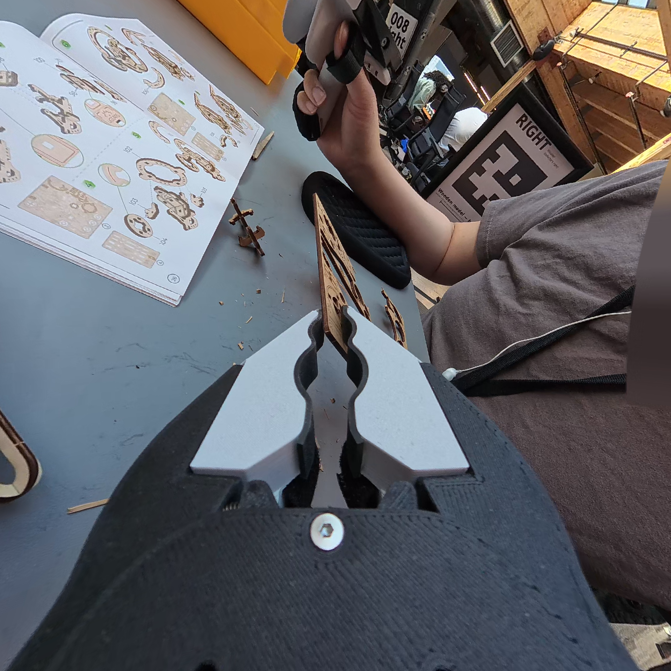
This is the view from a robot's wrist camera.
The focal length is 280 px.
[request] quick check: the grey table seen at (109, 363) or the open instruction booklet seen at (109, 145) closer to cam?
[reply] grey table
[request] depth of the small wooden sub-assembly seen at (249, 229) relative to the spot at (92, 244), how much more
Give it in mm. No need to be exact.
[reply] 57
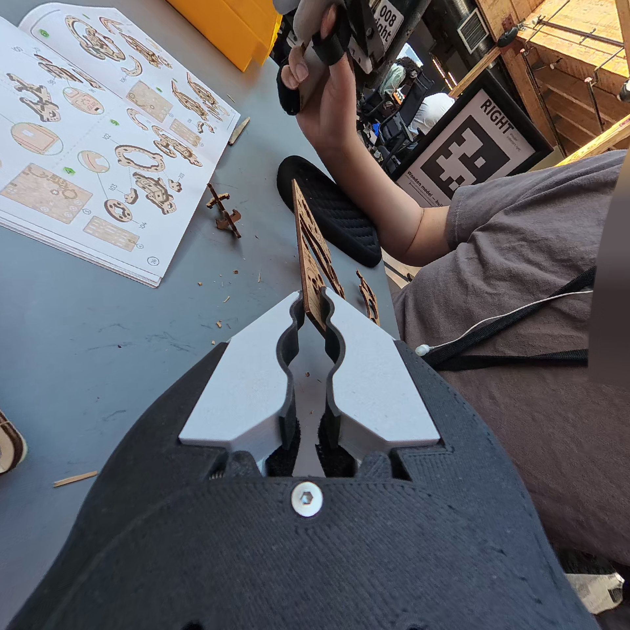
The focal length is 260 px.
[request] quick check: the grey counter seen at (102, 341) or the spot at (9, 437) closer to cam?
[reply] spot at (9, 437)
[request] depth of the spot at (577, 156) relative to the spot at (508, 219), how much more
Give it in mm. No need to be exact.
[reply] 3695
